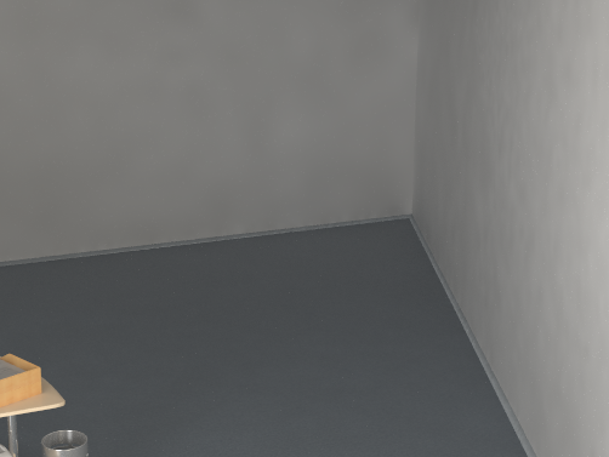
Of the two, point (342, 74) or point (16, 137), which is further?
point (342, 74)

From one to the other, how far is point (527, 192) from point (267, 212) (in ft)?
14.2

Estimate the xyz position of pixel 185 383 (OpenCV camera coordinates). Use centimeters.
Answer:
(-72, 93, 645)

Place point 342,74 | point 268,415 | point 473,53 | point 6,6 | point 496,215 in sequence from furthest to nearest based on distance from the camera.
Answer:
1. point 342,74
2. point 6,6
3. point 473,53
4. point 496,215
5. point 268,415

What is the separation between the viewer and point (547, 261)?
5.38 meters

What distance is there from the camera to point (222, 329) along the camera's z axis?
7.40m

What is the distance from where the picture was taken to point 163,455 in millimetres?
5535

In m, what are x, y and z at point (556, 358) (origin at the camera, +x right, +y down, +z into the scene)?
(1.17, 0.61, 5.22)

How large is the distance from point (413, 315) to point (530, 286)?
210 centimetres

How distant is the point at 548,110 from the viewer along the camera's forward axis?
535 centimetres

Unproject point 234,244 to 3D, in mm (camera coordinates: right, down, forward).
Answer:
(-620, 140, 9534)

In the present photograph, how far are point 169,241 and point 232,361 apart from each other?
9.27 ft

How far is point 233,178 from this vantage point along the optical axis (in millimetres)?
9610

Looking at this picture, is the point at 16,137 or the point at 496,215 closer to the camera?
the point at 496,215

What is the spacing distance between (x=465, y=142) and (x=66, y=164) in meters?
3.32

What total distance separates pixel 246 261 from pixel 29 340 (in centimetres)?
240

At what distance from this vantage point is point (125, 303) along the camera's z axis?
7871 mm

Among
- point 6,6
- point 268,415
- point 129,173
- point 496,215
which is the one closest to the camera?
point 268,415

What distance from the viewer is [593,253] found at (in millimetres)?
4617

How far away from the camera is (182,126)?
926 centimetres

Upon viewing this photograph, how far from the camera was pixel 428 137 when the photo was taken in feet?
31.0

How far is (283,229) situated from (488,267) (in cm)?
339

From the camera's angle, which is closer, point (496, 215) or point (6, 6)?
point (496, 215)
